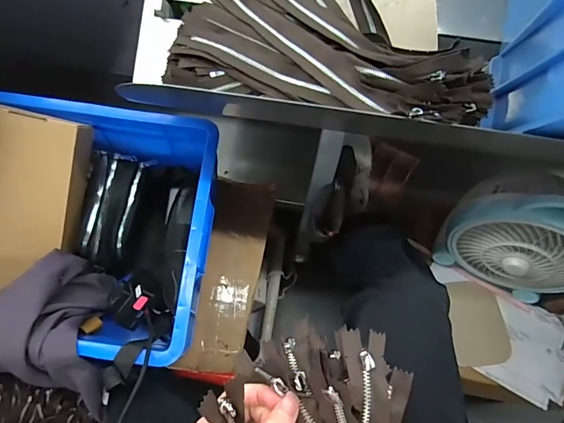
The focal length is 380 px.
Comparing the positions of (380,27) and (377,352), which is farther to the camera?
(380,27)

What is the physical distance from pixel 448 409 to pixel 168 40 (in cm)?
55.6

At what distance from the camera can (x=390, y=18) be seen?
497mm

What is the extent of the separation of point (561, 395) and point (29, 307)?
81.1cm

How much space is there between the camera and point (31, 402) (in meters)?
0.779

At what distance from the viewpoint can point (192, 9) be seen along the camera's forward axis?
1.656 ft

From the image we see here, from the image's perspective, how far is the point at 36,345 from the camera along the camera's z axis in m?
0.462

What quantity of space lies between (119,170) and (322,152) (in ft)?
1.114

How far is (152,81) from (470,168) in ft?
2.210

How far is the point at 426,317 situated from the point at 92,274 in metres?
0.497

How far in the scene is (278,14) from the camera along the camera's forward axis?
478 mm

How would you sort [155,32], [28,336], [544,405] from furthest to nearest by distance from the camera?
[544,405], [155,32], [28,336]

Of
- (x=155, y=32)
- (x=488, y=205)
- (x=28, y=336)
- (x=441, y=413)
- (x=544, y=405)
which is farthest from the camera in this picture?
(x=544, y=405)

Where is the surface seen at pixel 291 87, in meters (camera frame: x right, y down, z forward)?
(0.010, -0.147, 0.451)

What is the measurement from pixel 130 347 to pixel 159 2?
45.3 centimetres

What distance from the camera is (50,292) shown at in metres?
0.498

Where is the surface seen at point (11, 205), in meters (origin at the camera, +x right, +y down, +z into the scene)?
(-0.409, -0.009, 0.562)

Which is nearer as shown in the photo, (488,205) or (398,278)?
(398,278)

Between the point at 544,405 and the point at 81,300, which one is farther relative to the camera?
the point at 544,405

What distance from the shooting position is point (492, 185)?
60.1 cm

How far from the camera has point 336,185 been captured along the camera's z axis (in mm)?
674

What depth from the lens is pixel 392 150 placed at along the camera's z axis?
88.5 centimetres

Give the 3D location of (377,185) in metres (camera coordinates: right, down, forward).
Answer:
(0.226, -0.062, 0.911)
